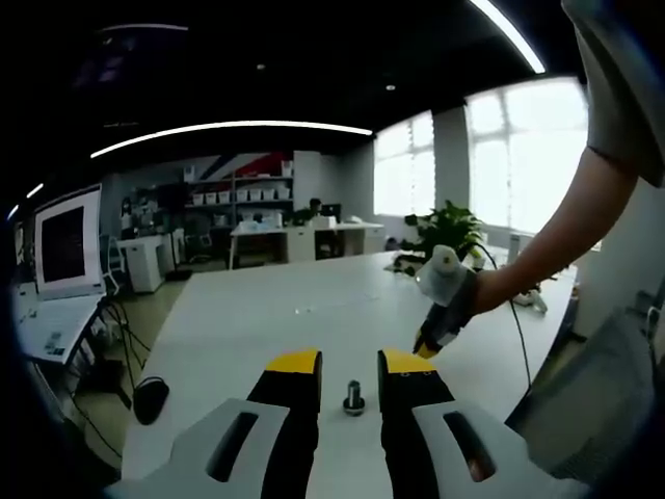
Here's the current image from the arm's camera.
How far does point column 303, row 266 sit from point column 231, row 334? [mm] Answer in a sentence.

The direct distance between point column 231, row 334 and point column 303, row 266 works out to 705 mm.

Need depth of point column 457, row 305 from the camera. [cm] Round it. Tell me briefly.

The depth of point column 457, row 305 is 28 cm.

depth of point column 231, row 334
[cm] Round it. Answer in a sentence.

The range from the camera to point column 231, row 334 is 51 cm.

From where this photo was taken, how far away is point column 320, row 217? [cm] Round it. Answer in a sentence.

Relative to the camera, point column 320, row 217 sits at a depth of 337 cm.

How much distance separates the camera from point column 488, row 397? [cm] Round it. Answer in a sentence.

The distance between the lens and point column 488, row 397 is 28 cm.

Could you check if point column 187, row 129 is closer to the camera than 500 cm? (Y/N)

Y

